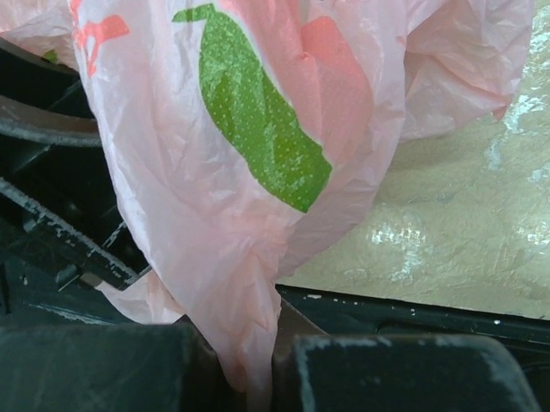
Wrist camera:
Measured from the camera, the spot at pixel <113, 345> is 1.2 in away.
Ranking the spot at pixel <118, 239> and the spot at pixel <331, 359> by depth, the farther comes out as the spot at pixel <118, 239>.
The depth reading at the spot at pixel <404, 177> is 9.3 in.
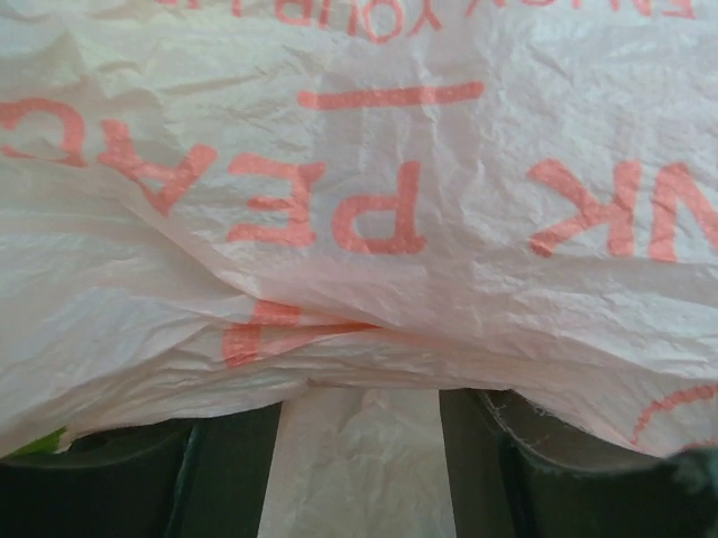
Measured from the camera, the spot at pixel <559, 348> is 3.7 in away.
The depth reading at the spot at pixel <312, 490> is 5.9 in.
